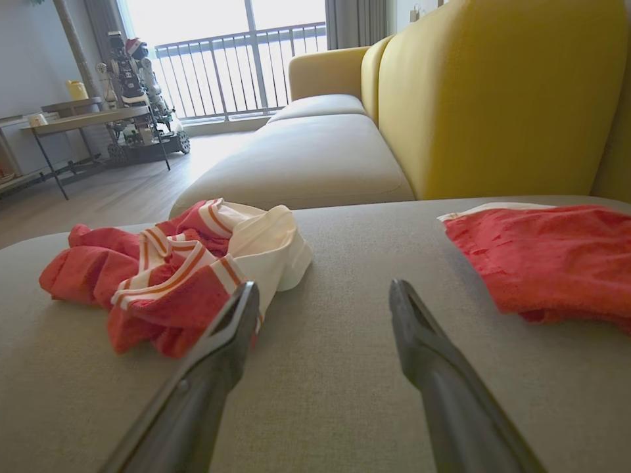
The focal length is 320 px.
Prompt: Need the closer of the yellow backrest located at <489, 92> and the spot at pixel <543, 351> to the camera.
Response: the spot at pixel <543, 351>

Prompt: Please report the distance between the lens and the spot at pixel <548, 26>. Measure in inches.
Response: ~20.1 inches

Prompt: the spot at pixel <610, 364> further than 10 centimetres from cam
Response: yes

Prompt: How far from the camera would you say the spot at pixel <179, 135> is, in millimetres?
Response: ~3054 millimetres

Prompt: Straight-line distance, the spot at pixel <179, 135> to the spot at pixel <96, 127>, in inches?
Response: ~29.2 inches

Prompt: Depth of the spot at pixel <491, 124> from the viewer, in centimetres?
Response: ~58.1 centimetres

